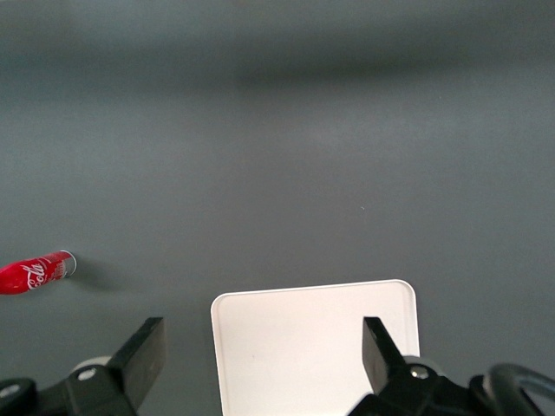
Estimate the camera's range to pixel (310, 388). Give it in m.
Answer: 0.636
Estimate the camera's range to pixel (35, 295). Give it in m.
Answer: 0.655
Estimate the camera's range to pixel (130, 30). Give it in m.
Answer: 0.623
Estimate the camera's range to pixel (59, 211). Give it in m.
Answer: 0.645
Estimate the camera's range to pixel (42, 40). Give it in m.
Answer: 0.630
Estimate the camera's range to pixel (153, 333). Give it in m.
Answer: 0.129
